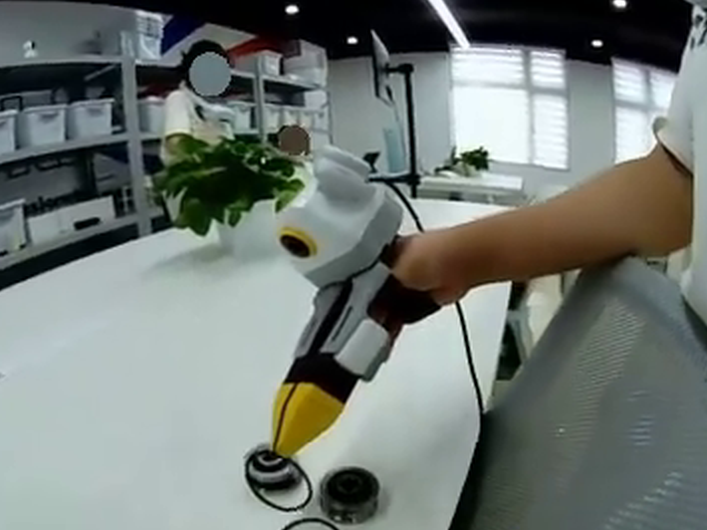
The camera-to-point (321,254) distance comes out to 11 inches.
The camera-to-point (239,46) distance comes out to 157 inches.
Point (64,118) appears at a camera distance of 75 inches.
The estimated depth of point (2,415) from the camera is 13 inches.
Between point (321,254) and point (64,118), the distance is 96 inches.
